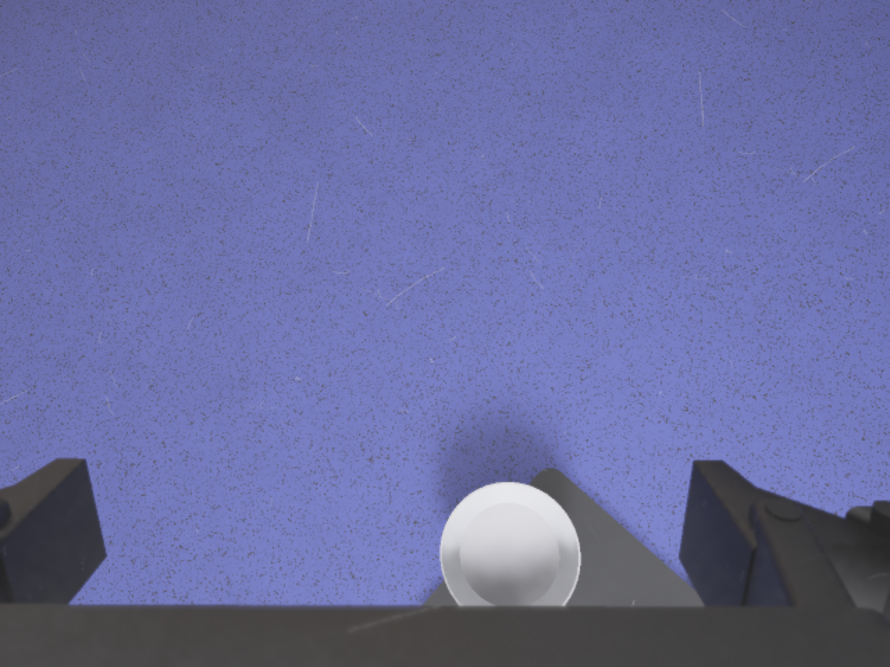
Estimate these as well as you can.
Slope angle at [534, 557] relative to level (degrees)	0
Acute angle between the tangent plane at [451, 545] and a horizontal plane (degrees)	66
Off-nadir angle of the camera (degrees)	21
